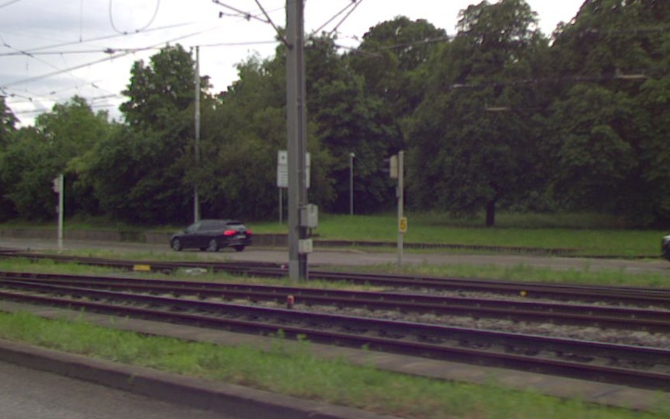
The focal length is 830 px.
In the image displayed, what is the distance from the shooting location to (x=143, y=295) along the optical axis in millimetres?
16657

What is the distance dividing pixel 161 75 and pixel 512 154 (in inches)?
1250

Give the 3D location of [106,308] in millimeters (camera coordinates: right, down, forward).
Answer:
(-3586, 1497, 13006)

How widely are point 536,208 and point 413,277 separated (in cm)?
3588

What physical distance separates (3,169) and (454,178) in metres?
34.4

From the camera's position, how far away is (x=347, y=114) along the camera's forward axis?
54.9 metres

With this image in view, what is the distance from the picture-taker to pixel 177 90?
202 ft

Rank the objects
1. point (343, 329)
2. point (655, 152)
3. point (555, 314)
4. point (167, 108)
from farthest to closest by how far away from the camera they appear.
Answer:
point (167, 108), point (655, 152), point (555, 314), point (343, 329)

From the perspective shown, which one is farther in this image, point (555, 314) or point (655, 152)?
point (655, 152)

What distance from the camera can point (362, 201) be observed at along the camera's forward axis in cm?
5568

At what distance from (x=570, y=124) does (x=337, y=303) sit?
2820 centimetres

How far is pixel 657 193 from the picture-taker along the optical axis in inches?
1547

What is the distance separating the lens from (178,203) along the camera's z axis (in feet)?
158

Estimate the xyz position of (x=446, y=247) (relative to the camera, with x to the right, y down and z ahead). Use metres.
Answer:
(4.87, 1.61, 36.15)

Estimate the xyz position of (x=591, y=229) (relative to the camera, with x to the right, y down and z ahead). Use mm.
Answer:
(13946, 1048, 44873)

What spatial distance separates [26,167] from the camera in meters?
57.0

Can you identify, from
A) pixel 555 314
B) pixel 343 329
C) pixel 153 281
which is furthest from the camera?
pixel 153 281

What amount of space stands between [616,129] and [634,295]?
25.6 meters

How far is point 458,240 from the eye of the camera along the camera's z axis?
3751 cm

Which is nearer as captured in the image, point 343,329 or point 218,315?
point 343,329

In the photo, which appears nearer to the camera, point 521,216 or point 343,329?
point 343,329

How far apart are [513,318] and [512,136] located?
29.1 m

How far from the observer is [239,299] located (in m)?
15.3
